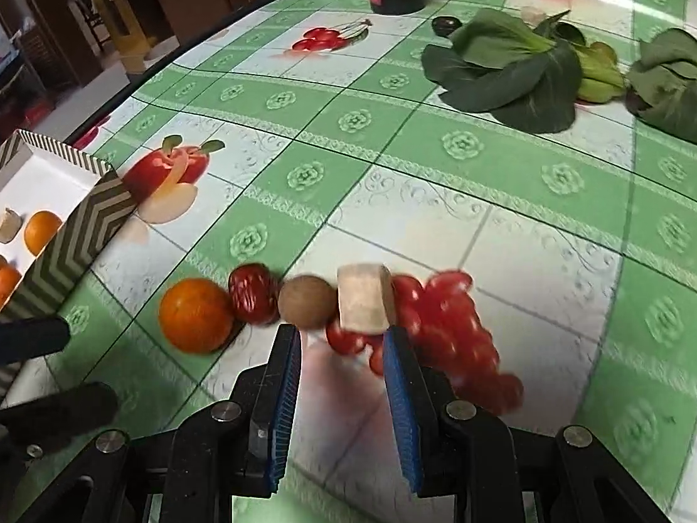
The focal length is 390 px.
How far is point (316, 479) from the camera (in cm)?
11.9
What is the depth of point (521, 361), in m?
0.127
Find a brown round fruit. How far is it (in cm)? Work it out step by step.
Position in the image: (308, 302)
Endpoints: (307, 275), (307, 329)
Span in the image = 329 − 275 = 54 px
Actual span ≈ 2.1 cm
Distance = focal length × actual span / span in the image = 390 × 2.1 / 54 = 15.2 cm
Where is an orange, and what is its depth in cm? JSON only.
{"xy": [194, 310], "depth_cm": 14.4}
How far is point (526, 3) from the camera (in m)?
0.305
